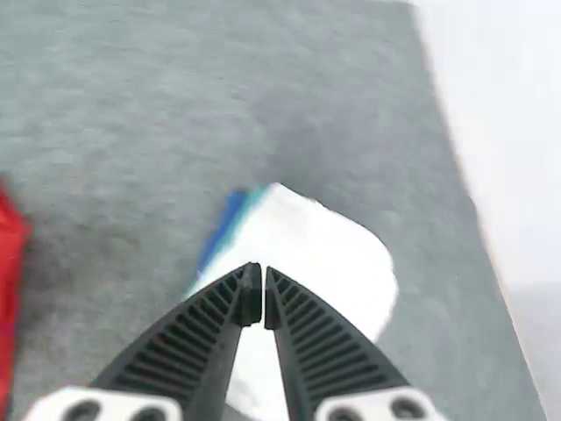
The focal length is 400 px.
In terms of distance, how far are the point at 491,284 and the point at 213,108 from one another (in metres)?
0.352

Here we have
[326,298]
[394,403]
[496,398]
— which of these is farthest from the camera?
[496,398]

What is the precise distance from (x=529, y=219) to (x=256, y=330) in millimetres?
315

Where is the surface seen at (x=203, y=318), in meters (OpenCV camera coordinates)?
(-0.019, 0.029, 0.103)

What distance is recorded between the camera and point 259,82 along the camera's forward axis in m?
0.420

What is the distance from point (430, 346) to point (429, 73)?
0.324 metres

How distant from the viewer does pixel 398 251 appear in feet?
1.358

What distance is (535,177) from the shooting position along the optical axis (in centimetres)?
40.8

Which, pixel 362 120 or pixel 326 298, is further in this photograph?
pixel 362 120

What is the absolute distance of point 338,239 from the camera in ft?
1.060

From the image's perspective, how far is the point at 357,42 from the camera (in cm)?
47.6

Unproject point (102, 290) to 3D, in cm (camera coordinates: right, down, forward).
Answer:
(-14.0, 6.7, 32.0)

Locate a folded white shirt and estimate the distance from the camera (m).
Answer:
(308, 254), 0.321 m

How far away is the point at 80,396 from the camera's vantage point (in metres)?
0.071

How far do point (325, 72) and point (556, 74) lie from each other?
0.739 ft

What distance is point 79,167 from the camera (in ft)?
1.120

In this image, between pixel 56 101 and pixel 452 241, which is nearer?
pixel 56 101

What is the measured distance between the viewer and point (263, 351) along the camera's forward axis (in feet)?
0.953
